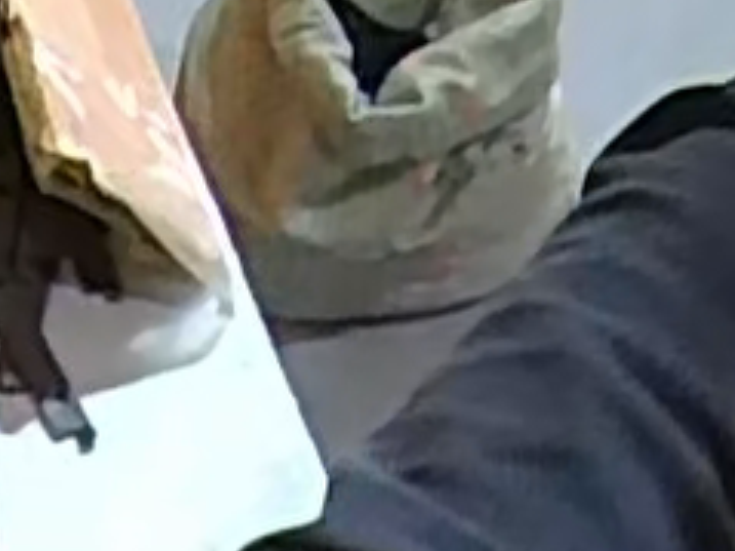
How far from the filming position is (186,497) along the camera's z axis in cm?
43.3

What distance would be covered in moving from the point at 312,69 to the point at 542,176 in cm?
21.9

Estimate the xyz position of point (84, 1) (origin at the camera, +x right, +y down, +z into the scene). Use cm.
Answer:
(-7.2, -6.9, 51.1)

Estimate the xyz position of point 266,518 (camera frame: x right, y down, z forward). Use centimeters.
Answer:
(-2.2, 5.3, 43.3)

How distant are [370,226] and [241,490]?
0.954 m

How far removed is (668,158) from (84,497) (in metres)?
0.146

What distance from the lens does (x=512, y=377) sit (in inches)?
13.57

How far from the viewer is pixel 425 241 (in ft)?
4.617

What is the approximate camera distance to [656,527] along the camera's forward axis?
0.329m

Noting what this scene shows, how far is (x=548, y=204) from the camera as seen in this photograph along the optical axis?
145.3 centimetres

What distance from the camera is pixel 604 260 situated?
360mm

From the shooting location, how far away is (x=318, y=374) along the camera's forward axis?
1.533 metres

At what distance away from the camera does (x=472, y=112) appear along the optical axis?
1344mm

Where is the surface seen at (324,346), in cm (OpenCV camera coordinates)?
(-3.3, 5.5, 153.6)

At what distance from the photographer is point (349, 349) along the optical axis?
153.5cm

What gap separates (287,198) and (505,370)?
1058 millimetres

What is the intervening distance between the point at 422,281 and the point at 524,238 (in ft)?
0.277
